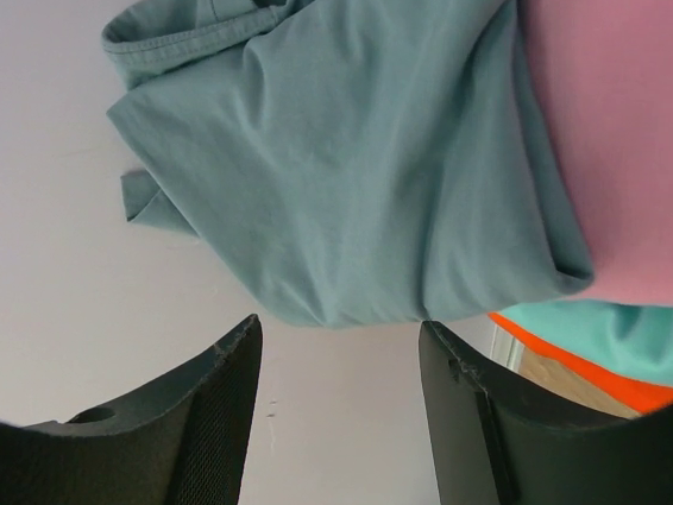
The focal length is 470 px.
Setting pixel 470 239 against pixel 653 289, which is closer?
pixel 653 289

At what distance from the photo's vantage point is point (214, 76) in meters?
0.225

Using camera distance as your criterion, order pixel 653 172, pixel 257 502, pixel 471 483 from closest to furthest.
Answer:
pixel 471 483 < pixel 653 172 < pixel 257 502

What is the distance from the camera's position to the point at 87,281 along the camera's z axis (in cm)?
28.6

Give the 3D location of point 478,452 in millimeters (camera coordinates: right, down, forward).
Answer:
(26, 36, 83)

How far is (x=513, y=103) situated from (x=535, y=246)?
0.170 ft

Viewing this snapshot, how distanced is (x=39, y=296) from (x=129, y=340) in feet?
0.194

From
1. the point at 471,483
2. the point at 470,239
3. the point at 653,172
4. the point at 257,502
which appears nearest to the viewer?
the point at 471,483

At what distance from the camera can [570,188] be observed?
0.165 metres

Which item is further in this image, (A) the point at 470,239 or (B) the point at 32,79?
(B) the point at 32,79

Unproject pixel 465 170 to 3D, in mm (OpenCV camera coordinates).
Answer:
(51, -33, 185)

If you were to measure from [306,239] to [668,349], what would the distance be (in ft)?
0.603

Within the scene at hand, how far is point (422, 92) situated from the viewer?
0.583ft

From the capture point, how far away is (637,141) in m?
0.137

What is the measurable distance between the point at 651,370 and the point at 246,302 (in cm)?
24.5

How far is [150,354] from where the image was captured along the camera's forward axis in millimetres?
322

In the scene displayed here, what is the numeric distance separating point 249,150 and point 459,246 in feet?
0.404

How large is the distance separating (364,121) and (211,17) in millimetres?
90

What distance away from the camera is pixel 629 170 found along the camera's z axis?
0.141 metres

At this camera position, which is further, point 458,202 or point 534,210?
point 458,202

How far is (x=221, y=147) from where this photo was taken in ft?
0.811

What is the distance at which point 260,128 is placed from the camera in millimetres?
231

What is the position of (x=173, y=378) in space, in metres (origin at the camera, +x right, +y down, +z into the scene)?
(-0.033, 0.025, 0.094)
